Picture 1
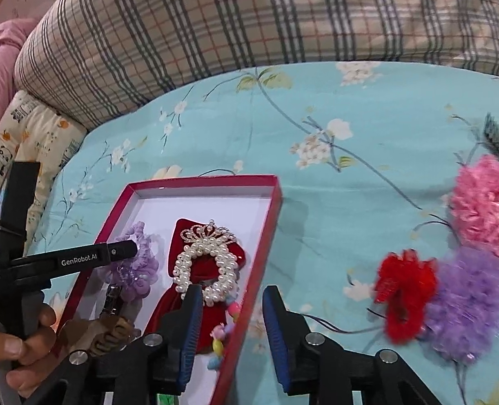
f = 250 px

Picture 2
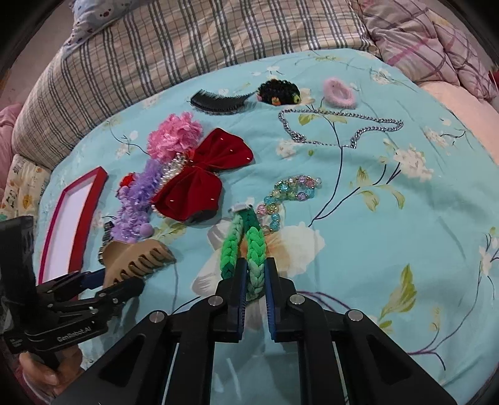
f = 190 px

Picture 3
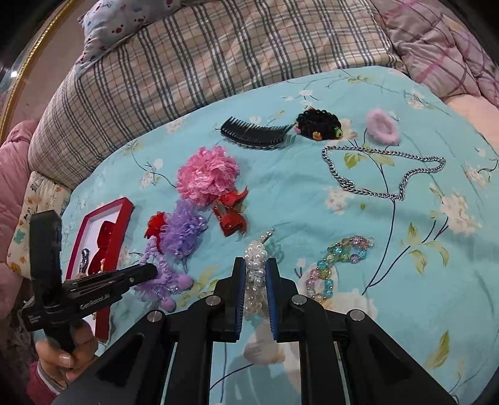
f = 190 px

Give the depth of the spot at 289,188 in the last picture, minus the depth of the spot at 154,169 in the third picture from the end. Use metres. -0.118
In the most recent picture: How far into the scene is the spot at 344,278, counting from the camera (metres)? 0.134
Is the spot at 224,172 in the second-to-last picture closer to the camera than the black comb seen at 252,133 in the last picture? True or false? True
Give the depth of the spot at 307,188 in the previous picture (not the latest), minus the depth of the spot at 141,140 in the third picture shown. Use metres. -0.235
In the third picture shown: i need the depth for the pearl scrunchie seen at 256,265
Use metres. 0.124
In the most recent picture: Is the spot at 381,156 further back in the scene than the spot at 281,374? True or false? True
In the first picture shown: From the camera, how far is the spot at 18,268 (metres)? 0.102
